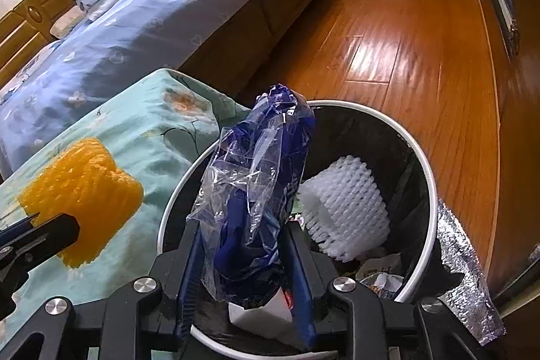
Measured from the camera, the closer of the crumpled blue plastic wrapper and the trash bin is the crumpled blue plastic wrapper.
